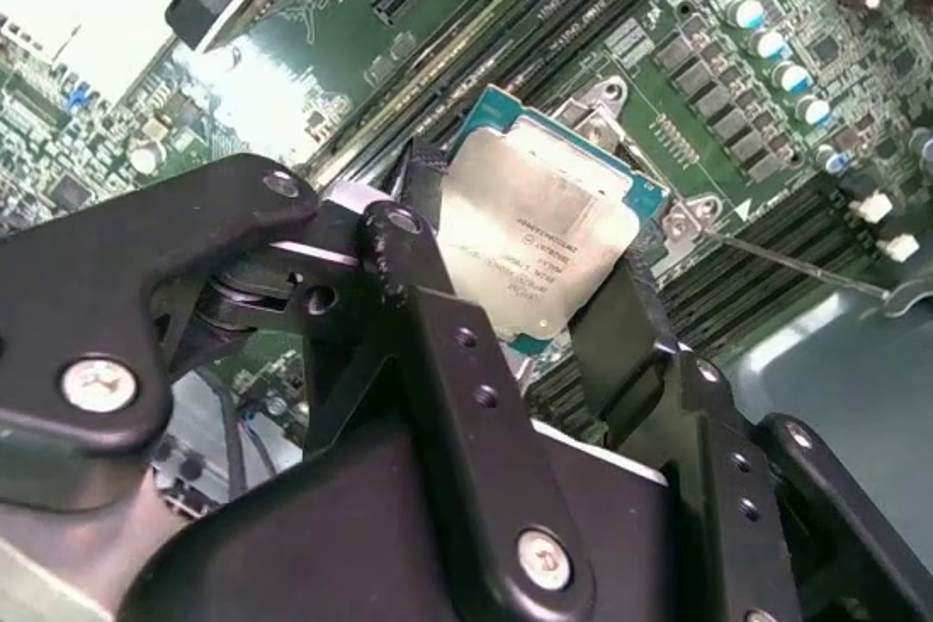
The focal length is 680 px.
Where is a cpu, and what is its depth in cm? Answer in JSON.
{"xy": [534, 247], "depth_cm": 14.8}
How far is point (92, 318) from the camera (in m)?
0.068
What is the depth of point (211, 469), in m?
0.310
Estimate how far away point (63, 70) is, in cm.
21.7
